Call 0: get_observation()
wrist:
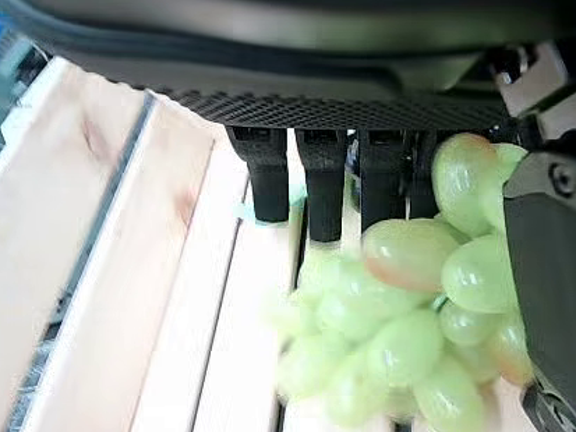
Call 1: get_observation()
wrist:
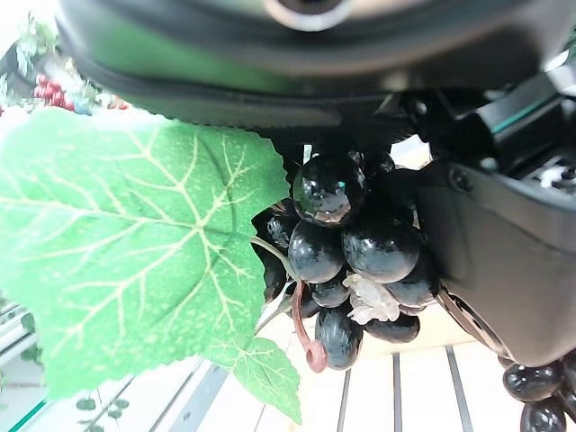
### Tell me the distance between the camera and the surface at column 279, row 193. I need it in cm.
8.6

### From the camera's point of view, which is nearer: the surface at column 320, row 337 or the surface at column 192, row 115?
surface at column 192, row 115

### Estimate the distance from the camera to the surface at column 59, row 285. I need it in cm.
5.6

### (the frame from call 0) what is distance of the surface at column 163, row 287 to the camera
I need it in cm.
29.1

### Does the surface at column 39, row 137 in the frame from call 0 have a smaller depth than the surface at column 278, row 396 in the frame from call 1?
no

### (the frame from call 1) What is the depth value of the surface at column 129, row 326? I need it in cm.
6.2

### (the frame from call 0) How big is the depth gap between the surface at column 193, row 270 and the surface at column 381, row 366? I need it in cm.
13.5

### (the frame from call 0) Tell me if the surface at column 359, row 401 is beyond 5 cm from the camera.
yes

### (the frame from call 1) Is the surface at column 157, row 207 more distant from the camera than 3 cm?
yes

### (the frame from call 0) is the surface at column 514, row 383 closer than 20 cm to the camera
yes

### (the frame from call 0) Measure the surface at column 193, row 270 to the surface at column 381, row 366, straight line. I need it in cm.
15.9

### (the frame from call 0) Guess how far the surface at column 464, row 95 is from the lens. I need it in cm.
6.3

